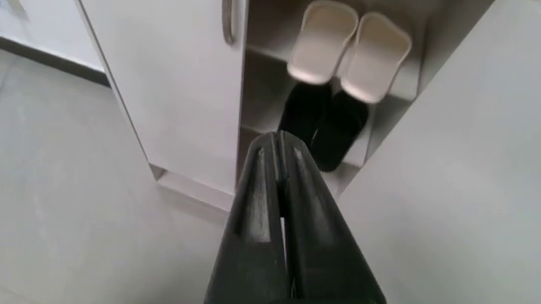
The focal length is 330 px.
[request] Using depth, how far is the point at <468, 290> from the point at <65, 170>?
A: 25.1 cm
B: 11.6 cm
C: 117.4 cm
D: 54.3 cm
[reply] C
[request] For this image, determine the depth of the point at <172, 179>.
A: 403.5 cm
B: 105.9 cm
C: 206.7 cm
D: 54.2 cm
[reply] B
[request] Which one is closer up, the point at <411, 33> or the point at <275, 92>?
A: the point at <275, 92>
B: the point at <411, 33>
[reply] B
